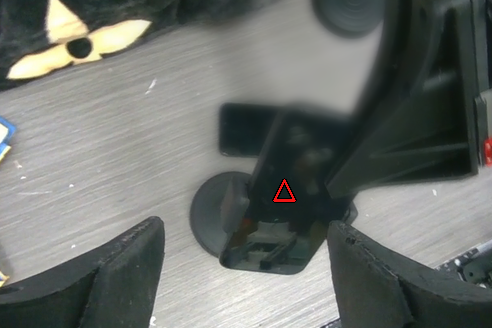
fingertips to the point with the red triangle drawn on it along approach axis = 56mm.
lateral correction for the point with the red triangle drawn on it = Right.
